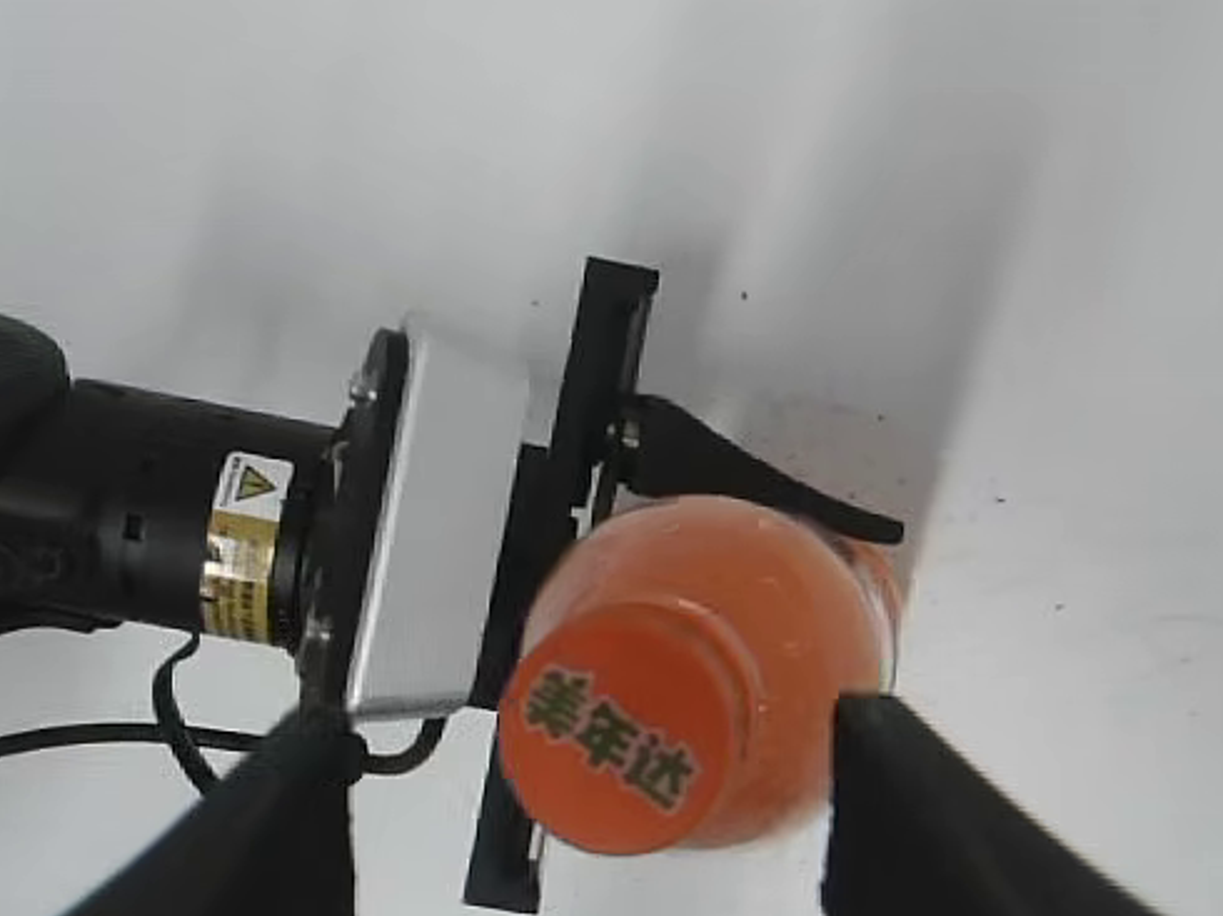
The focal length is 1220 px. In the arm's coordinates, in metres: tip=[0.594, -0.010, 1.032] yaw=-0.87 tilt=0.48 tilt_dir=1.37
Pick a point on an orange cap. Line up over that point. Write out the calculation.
Orange cap: at (625, 715)
Going straight down, the gripper lands at: (644, 743)
Offset right in the picture ≈ -0.002 m
Offset up in the picture ≈ 0.003 m
Picture right, in the arm's axes = (cos(yaw), sin(yaw)) = (cos(-0.87), sin(-0.87)) = (0.645, -0.764)
Picture up, in the arm's axes = (-sin(yaw), cos(yaw)) = (0.764, 0.645)
Move = offset right · picture right + offset up · picture up = -0.002 · (0.645, -0.764) + 0.003 · (0.764, 0.645) = (0.001, 0.003) m
New position = tip + move = (0.594, -0.010) + (0.001, 0.003) = (0.595, -0.007) m
Distance to move = √(0.001² + 0.003²) = 0.003 m
Lined up already (within 0.02 m)? 0.003 < 0.02, so yes
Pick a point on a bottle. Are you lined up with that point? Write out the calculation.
Bottle: at (702, 630)
Going straight down, the gripper lands at: (644, 743)
Offset right in the picture ≈ 0.005 m
Offset up in the picture ≈ 0.013 m
Picture right, in the arm's axes = (cos(yaw), sin(yaw)) = (cos(-0.87), sin(-0.87)) = (0.645, -0.764)
Picture up, in the arm's axes = (-sin(yaw), cos(yaw)) = (0.764, 0.645)
Move = offset right · picture right + offset up · picture up = 0.005 · (0.645, -0.764) + 0.013 · (0.764, 0.645) = (0.013, 0.005) m
New position = tip + move = (0.594, -0.010) + (0.013, 0.005) = (0.607, -0.005) m
Distance to move = √(0.013² + 0.005²) = 0.014 m
Lined up (within 0.02 m)? 0.014 < 0.02, so yes
